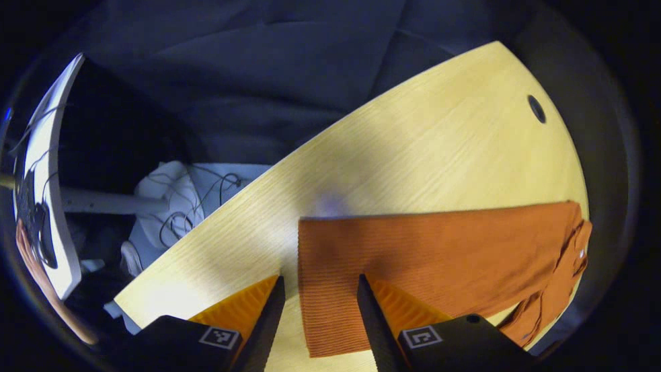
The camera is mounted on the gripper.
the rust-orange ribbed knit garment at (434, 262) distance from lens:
14.5 cm.
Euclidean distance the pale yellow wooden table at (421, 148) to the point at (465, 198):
6.3 cm.
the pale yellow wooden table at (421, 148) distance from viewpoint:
15.6 cm.
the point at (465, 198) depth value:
15.7 cm.
